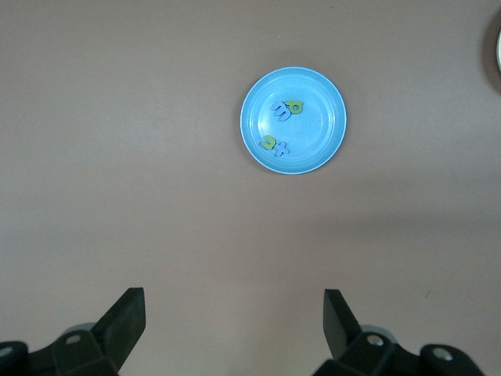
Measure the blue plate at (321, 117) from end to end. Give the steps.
Actual size ≈ 20.0 cm
Edges: (293, 66), (293, 174)
Apparent size = 174 − 66 = 108 px
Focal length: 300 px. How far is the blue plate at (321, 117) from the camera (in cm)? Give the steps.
Distance from the camera = focal length × actual size ÷ apparent size = 300 × 20.0 ÷ 108 = 55.6 cm
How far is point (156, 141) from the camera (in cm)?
61.5
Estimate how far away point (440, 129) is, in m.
0.583
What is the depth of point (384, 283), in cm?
63.2
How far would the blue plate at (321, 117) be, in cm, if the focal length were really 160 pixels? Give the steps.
Distance from the camera = focal length × actual size ÷ apparent size = 160 × 20.0 ÷ 108 = 29.6 cm
